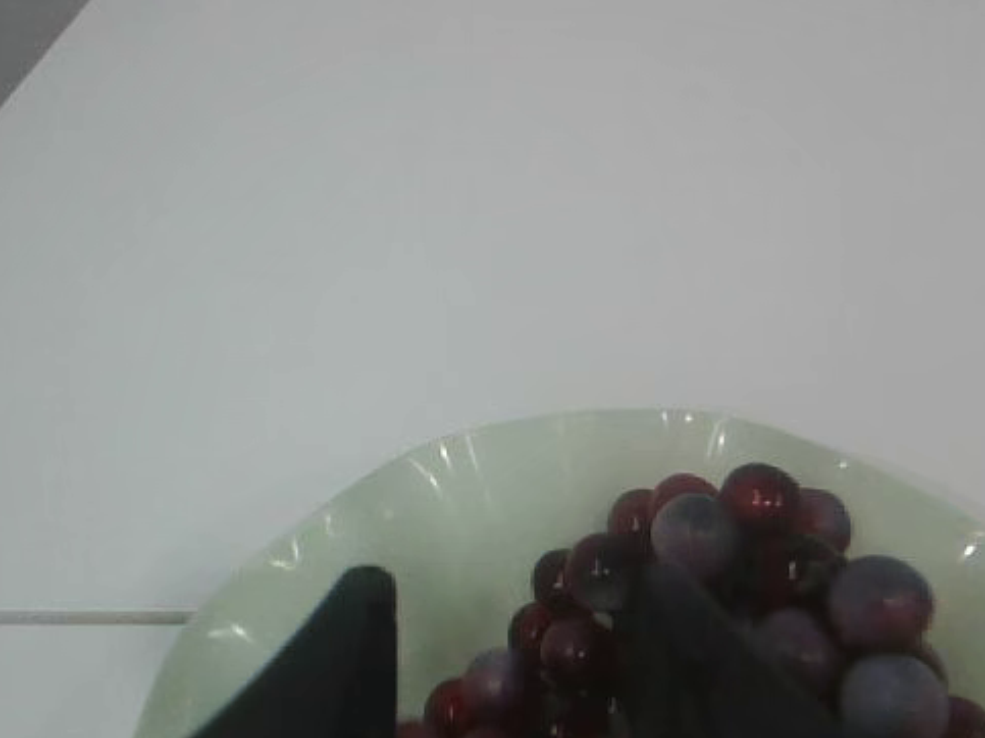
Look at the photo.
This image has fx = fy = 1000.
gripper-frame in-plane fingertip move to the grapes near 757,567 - right: 0.054 metres; down: 0.042 metres
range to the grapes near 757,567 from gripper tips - 0.112 metres
